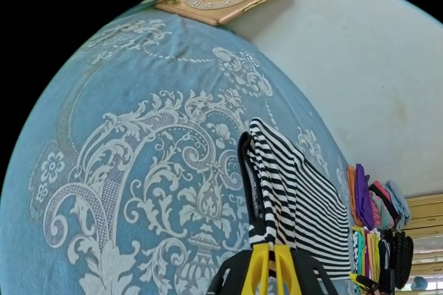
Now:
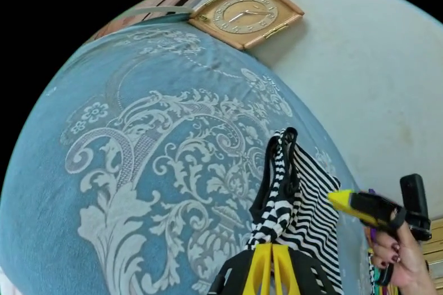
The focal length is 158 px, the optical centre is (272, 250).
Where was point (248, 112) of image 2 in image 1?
[219, 104]
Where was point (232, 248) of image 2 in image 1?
[212, 272]
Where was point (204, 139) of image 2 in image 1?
[170, 161]
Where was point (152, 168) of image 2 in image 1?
[124, 217]
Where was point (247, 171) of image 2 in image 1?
[219, 184]
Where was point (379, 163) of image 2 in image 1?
[368, 138]
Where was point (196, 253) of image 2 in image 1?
[182, 286]
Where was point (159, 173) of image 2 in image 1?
[132, 221]
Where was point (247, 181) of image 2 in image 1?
[220, 197]
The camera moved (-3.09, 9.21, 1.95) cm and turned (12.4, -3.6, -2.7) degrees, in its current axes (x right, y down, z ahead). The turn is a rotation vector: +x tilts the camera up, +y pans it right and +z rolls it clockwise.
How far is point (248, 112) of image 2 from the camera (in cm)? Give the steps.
In image 1: (219, 104)
Lens distortion: too large to triangulate
Depth ≈ 34.7 cm
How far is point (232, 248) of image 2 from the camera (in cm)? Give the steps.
In image 1: (212, 272)
Lens distortion: small
Corrected for the turn = (212, 272) rotated by (-12.4, 3.6, 2.7) degrees = (218, 305)
Shift in y = 305 − 248 = 57 px
Pixels from centre = 305 − 250 = 55 px
Depth = (focal length × move down − pixels from centre × move ahead) / shift = (158 × 9.21 − 55 × 1.95) / 57 = (1455.18 − 107.25) / 57 = 1347.93 / 57 = 23.6 cm
